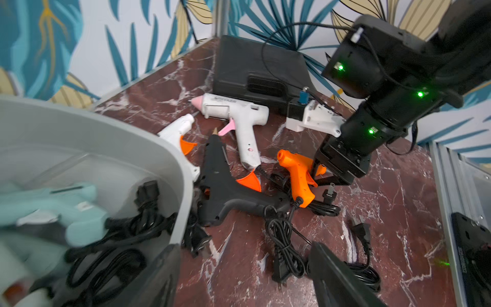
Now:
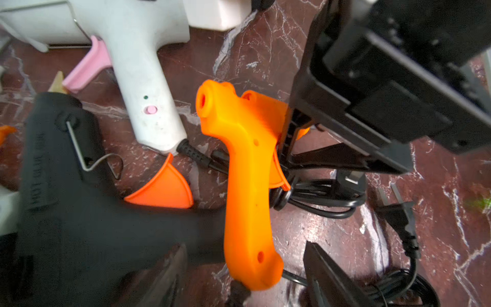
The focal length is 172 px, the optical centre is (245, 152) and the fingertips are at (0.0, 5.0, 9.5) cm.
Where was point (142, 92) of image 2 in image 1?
[248, 142]
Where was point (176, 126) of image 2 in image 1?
[259, 158]
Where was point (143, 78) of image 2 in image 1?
[249, 137]
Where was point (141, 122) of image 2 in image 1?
[246, 153]
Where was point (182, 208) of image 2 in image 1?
[257, 191]
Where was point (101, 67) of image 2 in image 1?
[230, 129]
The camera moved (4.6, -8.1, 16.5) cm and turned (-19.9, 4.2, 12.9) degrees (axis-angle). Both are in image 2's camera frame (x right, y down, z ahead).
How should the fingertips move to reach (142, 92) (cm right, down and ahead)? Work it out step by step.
Match in image 1: (248, 142)
Lens distortion: small
Corrected for the turn = (248, 142) rotated by (19.9, -4.2, -12.9) degrees = (225, 80)
Disparity in x = 225 - 142 = 83 px
Pixels from centre = 225 - 245 = -20 px
Depth = (focal length * move right - pixels from centre * move ahead) / disparity = (172 * 4.6 - (-20) * 16.5) / 83 = (791.2 - (-330)) / 83 = 1121.2 / 83 = 13.5 cm
Right of the camera ~ -8.1 cm
Down from the camera ~ -4.4 cm
Offset = (right, down, depth) - fingertips = (-8.1, -4.4, 13.5) - (0.0, 5.0, 9.5) = (-8.1, -9.4, 4.0) cm
Between the fingers? no
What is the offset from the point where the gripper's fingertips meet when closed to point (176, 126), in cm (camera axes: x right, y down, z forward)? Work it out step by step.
Match in image 1: (259, 158)
Lens distortion: small
Corrected for the turn = (259, 158) rotated by (19.9, -4.2, -12.9) degrees = (241, 95)
Disparity in x = 241 - 176 = 65 px
Pixels from centre = 241 - 245 = -4 px
Depth = (focal length * move right - pixels from centre * move ahead) / disparity = (172 * 4.6 - (-4) * 16.5) / 65 = (791.2 - (-66)) / 65 = 857.2 / 65 = 13.2 cm
Right of the camera = (x - centre x) * depth / focal length = (176 - 245) * 13.2 / 172 = -5.3 cm
Down from the camera = (y - centre y) * depth / focal length = (126 - 152) * 13.2 / 172 = -2.0 cm
Offset = (right, down, depth) - fingertips = (-5.3, -2.0, 13.2) - (0.0, 5.0, 9.5) = (-5.3, -7.0, 3.7) cm
Between the fingers? no
